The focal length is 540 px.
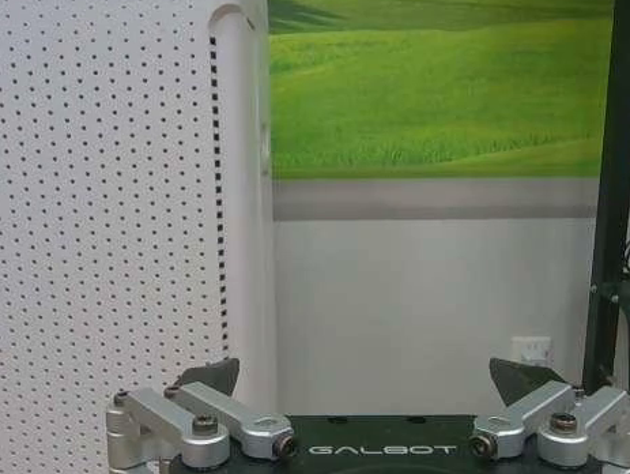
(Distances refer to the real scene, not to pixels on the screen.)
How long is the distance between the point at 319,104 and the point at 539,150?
454mm

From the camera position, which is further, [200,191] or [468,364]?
[468,364]

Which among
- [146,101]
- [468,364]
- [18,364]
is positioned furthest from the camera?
[468,364]

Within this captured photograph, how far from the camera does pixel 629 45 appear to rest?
0.89m

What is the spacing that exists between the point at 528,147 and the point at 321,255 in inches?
18.71

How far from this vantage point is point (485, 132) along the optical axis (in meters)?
1.06

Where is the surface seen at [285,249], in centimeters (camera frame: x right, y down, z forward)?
(-6.2, 2.8, 113.0)

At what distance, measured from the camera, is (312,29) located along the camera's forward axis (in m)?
1.05

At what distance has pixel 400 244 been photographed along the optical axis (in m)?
1.12

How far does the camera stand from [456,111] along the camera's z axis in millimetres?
1061

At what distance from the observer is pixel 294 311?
1.16 m

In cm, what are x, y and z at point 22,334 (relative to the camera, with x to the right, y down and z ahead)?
(-33.5, 11.2, 62.4)

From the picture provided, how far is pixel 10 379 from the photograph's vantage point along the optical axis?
25.02 inches

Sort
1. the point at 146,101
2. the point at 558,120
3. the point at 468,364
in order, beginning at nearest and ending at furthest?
1. the point at 146,101
2. the point at 558,120
3. the point at 468,364

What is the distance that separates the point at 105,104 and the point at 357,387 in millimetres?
831

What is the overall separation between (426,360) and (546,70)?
646mm

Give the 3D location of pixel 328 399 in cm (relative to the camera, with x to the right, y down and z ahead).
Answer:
(3.1, 36.4, 119.0)

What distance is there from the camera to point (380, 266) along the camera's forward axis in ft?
3.70

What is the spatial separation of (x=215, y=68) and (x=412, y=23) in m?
0.60

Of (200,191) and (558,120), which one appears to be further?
(558,120)

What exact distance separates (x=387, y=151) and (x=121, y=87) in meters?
0.62

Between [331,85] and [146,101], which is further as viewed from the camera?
[331,85]

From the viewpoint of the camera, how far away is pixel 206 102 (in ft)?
1.88
